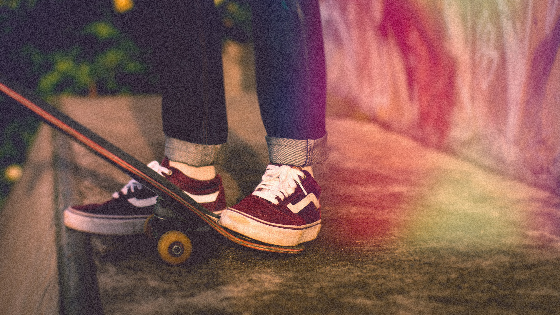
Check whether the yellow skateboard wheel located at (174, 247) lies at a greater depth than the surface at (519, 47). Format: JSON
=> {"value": false}
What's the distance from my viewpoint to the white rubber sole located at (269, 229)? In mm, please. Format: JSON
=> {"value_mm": 826}
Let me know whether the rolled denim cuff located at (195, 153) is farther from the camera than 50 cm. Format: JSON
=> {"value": true}
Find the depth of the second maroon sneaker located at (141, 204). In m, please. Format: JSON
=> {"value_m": 0.928}
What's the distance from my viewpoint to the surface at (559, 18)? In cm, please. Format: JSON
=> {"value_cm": 112.4}
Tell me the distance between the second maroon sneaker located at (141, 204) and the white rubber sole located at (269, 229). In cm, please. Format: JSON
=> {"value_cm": 25.2}
